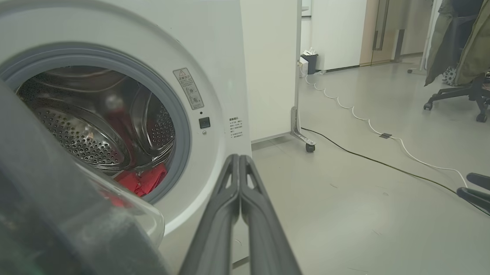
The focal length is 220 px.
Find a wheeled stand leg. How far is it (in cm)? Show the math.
Pixel: (296, 128)
Edge pixels: (291, 116), (310, 152)
Apparent size = sqrt((310 - 291)^2 + (152 - 116)^2) = 41 px
Real size: about 22.2 cm
Depth = focal length * real size / apparent size = 220 * 22.2 / 41 = 119.1 cm
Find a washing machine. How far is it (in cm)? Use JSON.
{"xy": [111, 43], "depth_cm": 28.8}
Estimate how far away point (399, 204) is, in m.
0.736
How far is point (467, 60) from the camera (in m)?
1.351
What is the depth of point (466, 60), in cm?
135.2
